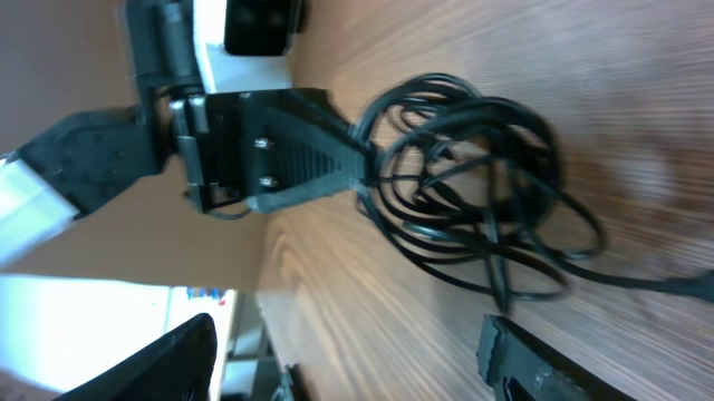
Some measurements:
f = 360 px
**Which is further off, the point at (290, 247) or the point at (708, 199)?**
point at (290, 247)

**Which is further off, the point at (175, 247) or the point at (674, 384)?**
point at (175, 247)

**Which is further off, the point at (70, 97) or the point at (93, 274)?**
point at (93, 274)

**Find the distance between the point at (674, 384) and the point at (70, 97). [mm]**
833

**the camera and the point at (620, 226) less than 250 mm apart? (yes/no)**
Yes.

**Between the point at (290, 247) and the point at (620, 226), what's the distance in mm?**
576

